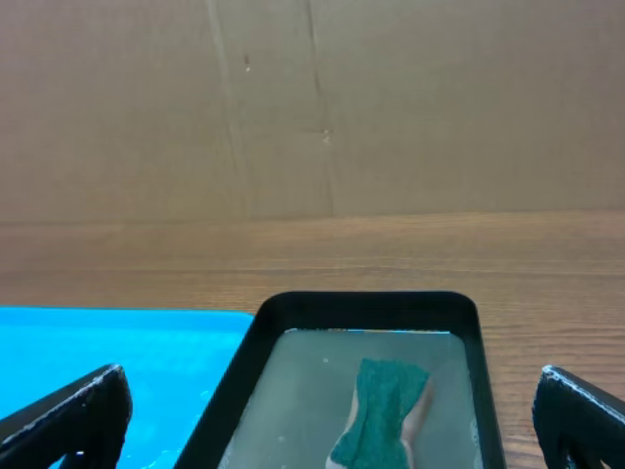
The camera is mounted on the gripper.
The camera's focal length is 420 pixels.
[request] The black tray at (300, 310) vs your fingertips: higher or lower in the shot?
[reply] higher
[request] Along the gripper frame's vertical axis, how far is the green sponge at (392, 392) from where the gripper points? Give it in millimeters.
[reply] down 151 mm
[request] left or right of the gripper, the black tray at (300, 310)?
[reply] left
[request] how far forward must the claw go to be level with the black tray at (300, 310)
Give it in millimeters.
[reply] about 262 mm
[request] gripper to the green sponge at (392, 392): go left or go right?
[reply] right
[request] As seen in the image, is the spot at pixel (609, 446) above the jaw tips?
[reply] no
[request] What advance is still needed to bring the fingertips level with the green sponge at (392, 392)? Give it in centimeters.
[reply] about 14.9 cm
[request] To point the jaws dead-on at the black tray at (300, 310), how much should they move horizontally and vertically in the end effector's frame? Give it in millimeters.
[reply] left 30 mm / down 162 mm
